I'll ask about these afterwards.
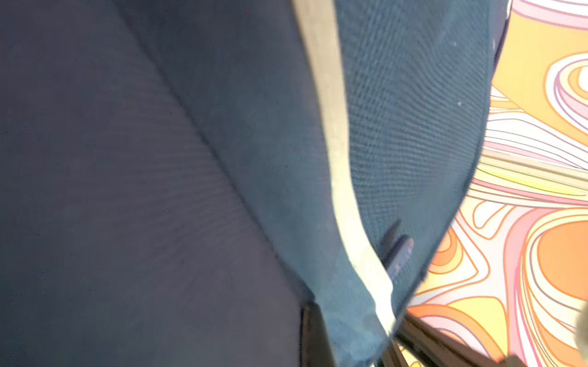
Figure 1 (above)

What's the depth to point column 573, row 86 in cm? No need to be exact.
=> about 55 centimeters
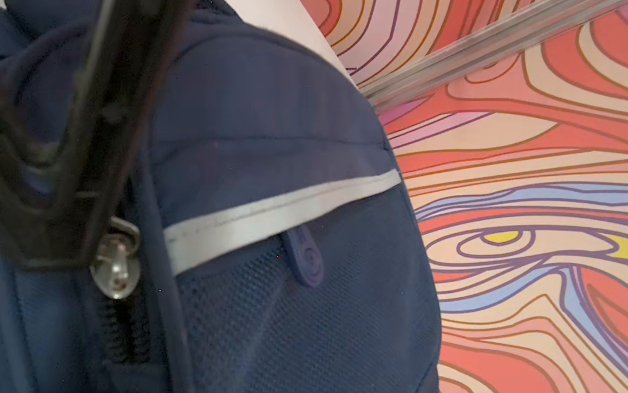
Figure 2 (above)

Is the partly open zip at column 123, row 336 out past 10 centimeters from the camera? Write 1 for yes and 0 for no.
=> 0
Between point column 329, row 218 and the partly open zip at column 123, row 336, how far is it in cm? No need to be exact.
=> about 10 centimeters
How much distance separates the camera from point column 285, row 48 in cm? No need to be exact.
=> about 18 centimeters
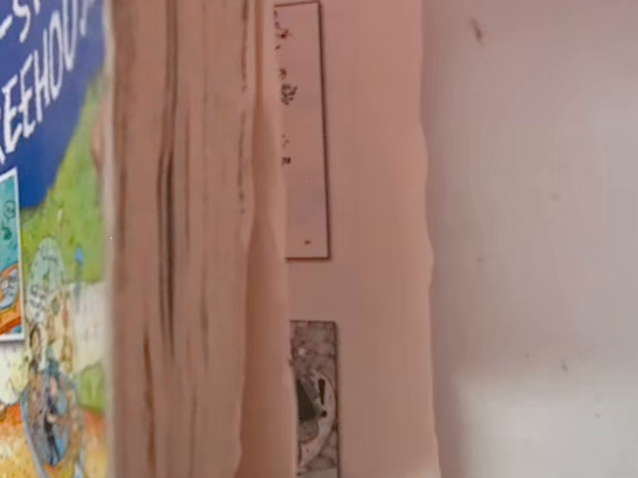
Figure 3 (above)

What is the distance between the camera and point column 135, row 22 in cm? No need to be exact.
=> about 8 centimeters
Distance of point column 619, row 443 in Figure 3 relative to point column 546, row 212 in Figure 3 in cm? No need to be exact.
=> about 6 centimeters
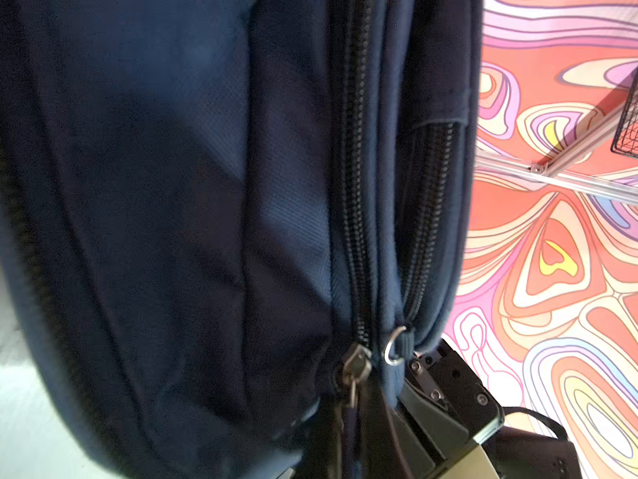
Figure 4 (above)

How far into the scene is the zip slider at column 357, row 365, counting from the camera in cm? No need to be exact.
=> about 8 centimeters
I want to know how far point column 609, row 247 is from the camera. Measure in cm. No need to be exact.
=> about 68 centimeters
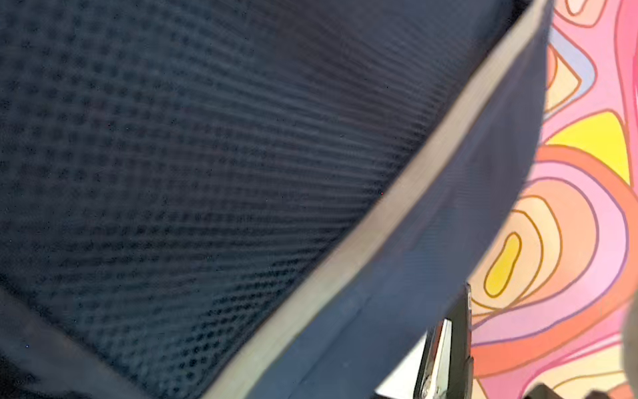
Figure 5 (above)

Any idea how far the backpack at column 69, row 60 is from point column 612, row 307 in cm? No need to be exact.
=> about 67 centimeters
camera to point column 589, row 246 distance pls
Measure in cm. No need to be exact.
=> about 58 centimeters
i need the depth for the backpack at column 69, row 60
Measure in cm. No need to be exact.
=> about 6 centimeters
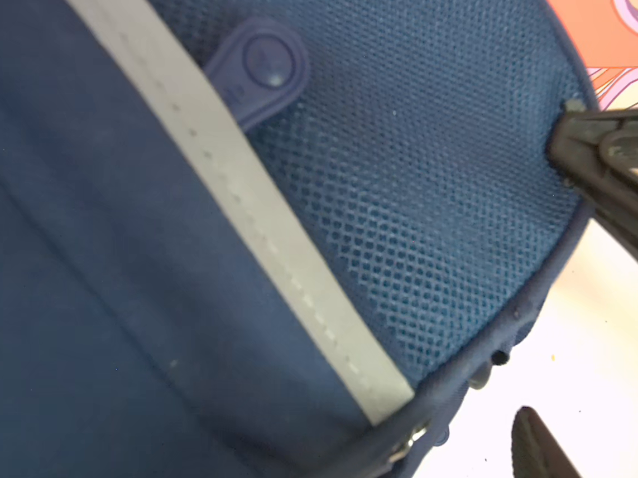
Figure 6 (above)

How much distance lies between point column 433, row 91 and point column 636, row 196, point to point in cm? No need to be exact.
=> about 7 centimeters
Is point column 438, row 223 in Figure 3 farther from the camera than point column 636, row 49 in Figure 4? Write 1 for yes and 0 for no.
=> 0
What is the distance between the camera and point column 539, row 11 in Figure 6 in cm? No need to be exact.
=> about 11 centimeters
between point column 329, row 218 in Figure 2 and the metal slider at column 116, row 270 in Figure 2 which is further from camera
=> point column 329, row 218 in Figure 2
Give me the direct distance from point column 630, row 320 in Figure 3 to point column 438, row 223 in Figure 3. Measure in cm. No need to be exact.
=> about 5 centimeters
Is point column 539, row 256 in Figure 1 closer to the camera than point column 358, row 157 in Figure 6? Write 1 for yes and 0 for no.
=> 0
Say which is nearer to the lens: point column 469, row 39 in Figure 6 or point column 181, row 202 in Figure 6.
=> point column 181, row 202 in Figure 6
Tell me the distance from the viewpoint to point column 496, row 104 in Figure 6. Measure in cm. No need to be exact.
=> about 10 centimeters
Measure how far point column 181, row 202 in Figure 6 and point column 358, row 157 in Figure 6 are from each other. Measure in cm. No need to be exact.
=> about 3 centimeters
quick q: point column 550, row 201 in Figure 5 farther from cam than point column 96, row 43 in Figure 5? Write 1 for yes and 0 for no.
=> 1
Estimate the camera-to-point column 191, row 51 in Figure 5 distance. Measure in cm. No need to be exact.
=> about 6 centimeters
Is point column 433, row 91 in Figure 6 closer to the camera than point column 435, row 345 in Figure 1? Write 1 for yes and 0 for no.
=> 1
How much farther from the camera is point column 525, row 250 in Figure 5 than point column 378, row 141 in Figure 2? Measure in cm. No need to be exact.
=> 37 centimeters
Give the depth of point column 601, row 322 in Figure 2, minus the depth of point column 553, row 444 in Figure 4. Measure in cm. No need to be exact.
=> 29 centimeters
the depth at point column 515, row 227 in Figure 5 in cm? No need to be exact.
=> about 64 centimeters
